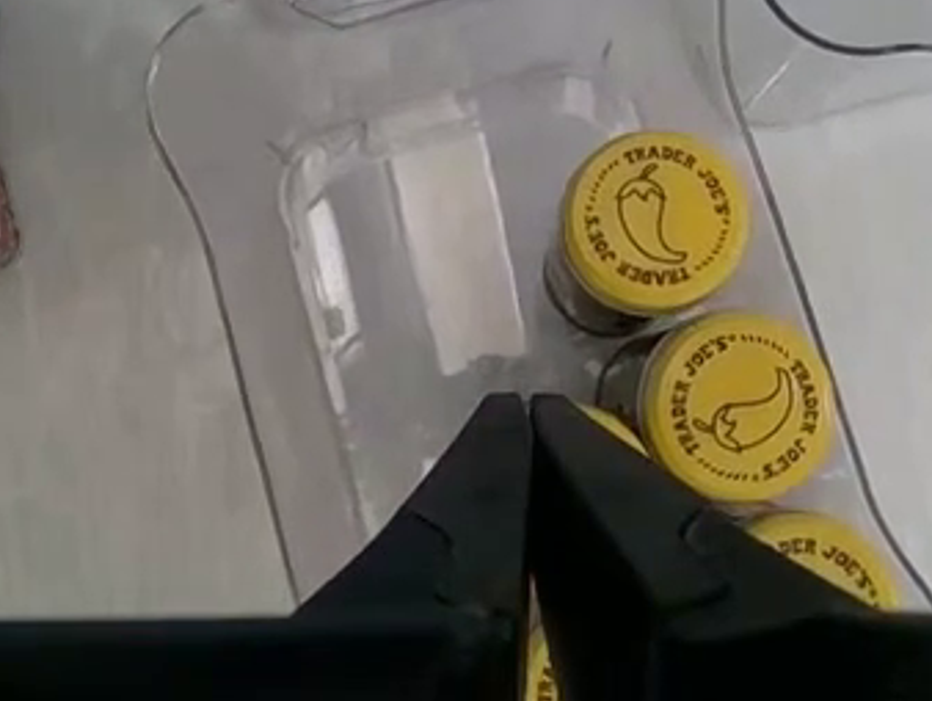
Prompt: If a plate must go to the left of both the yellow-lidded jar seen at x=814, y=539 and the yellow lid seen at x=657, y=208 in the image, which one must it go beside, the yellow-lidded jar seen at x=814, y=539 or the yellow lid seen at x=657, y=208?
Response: the yellow lid

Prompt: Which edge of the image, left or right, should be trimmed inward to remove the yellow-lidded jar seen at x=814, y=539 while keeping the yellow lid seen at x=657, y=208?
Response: right

